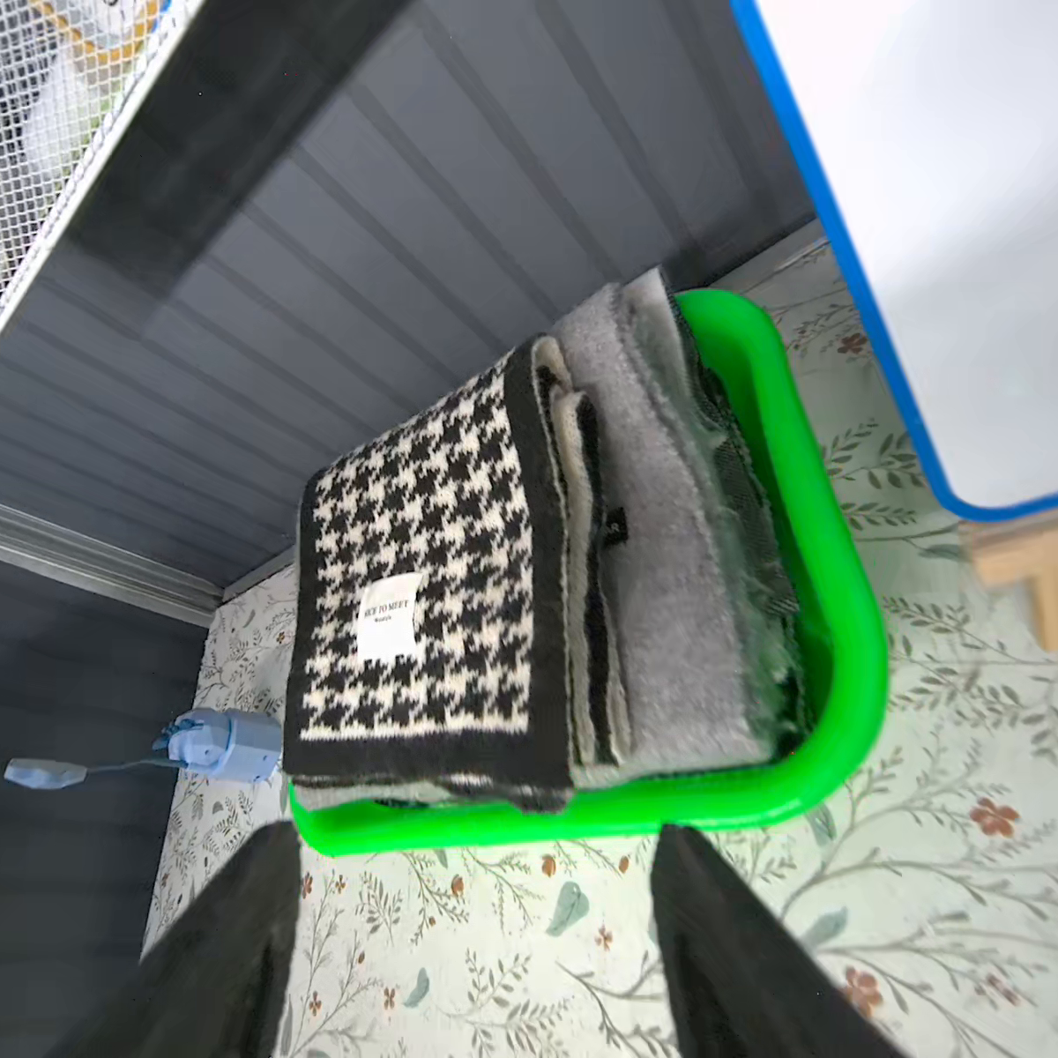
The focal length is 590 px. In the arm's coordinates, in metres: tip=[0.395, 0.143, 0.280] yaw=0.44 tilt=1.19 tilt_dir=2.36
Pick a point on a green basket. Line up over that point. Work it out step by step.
Green basket: pixel (843, 594)
Where the gripper would land: (886, 924)
Error right in the image ≈ 0.039 m (as if seen from straight overhead; perspective puts the point's pixel left of the landing spot)
Error up in the image ≈ 0.099 m
Image right, in the arm's axes = (cos(yaw), sin(yaw)) = (cos(0.44), sin(0.44)) = (0.905, 0.426)
Image up, in the arm's axes = (-sin(yaw), cos(yaw)) = (-0.426, 0.905)
Move = error right × image right + error up × image up = 0.039 × (0.905, 0.426) + 0.099 × (-0.426, 0.905) = (-0.007, 0.106) m
New position = tip + move = (0.395, 0.143) + (-0.007, 0.106) = (0.388, 0.249) m
Distance to move = √((-0.007)² + 0.106²) = 0.106 m
Already lined up (within 0.02 m)? 0.106 ≥ 0.02, so no
